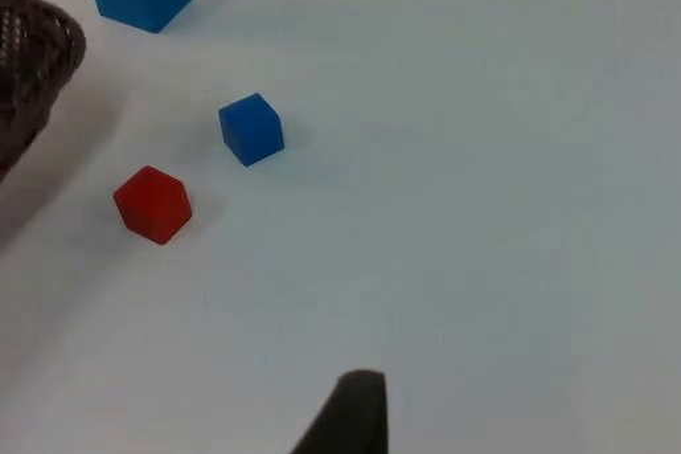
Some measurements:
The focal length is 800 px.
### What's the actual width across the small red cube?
40 millimeters

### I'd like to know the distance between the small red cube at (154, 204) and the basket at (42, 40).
104 millimeters

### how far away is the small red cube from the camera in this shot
459 millimeters

